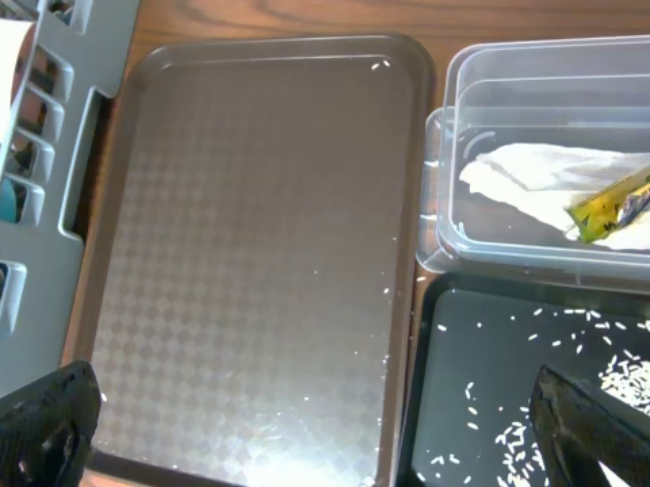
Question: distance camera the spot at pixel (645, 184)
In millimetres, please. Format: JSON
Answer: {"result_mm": 286}

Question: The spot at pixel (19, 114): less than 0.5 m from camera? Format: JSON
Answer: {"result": true}

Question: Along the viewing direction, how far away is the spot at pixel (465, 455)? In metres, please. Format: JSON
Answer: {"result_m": 0.325}

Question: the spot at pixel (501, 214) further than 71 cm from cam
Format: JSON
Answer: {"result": false}

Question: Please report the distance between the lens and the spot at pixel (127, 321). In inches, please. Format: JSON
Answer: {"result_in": 15.8}

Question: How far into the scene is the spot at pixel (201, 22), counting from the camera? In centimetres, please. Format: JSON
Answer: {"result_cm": 44.9}

